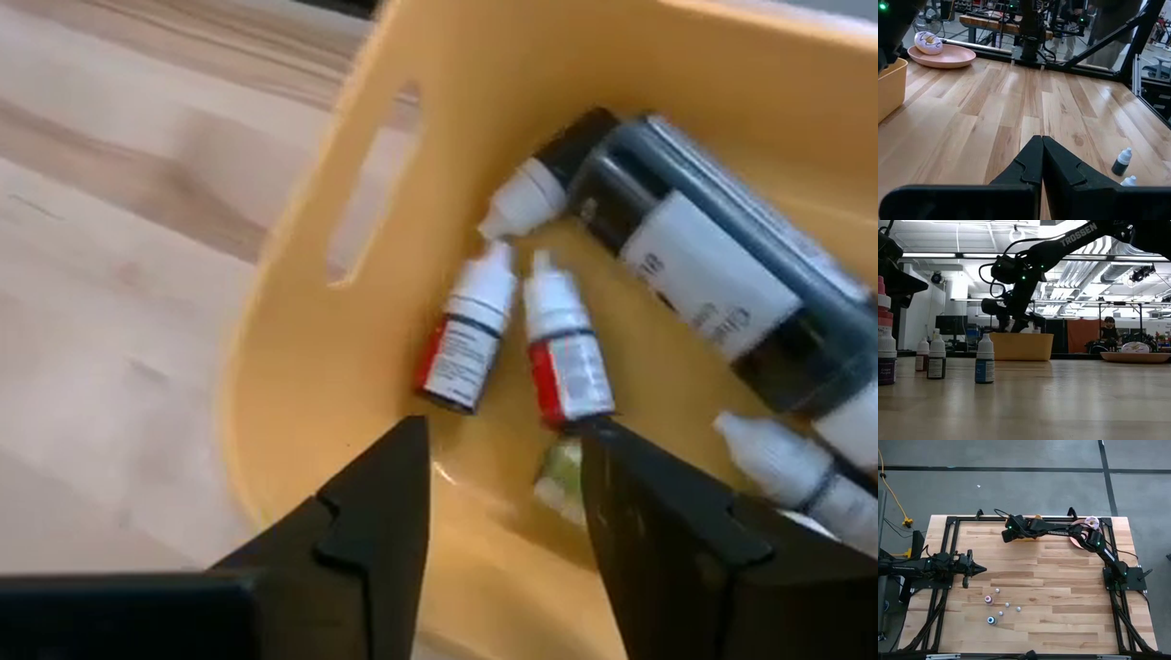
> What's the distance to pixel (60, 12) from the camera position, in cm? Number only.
24.8
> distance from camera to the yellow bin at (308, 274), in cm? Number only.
11.9
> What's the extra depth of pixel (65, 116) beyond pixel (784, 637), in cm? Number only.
18.5
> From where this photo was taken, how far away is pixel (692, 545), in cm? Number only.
6.4
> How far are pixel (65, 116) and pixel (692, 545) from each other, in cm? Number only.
26.0
